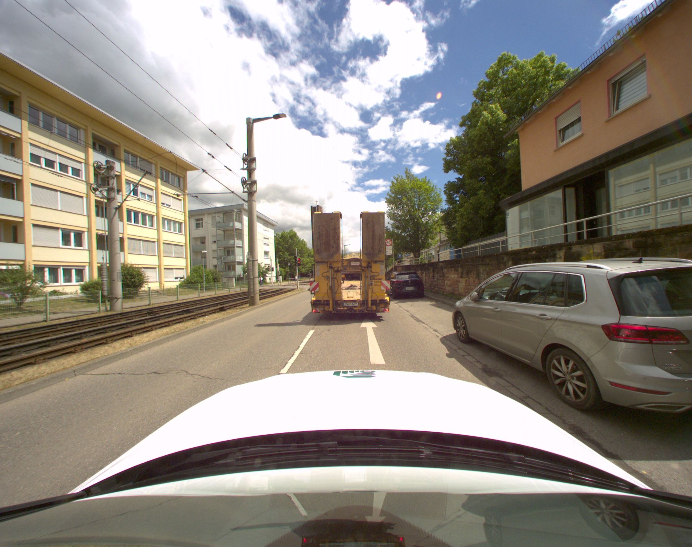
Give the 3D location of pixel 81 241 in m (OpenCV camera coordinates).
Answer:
(-20.84, -2.35, 20.06)

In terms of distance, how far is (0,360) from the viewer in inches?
220

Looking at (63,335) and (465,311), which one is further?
(63,335)

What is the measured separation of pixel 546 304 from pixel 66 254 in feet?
90.6

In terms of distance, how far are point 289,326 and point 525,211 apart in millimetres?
11664

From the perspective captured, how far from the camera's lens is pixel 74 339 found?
7534 millimetres

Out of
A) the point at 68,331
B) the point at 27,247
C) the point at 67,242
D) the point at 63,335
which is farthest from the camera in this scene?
the point at 67,242

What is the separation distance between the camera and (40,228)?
17.3 meters

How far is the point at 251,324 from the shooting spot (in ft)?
26.1

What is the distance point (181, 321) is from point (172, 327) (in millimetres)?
2083

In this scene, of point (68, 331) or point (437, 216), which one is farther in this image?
point (437, 216)

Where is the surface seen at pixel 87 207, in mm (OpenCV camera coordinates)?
(-20444, -4949, 20139)

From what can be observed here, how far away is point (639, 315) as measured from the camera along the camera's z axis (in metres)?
2.34

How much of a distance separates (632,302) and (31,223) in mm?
27330

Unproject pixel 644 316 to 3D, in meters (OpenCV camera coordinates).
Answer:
(2.63, 0.39, 2.32)

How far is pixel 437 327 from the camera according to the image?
696 cm

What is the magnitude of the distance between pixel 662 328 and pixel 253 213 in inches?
546

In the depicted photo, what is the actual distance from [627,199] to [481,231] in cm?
821

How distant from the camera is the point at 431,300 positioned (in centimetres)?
1318

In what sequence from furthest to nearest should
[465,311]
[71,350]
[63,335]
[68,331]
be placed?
[68,331]
[63,335]
[71,350]
[465,311]

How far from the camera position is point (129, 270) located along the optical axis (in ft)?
59.6

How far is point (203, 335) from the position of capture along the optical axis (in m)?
6.60

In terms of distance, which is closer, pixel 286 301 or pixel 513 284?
pixel 513 284
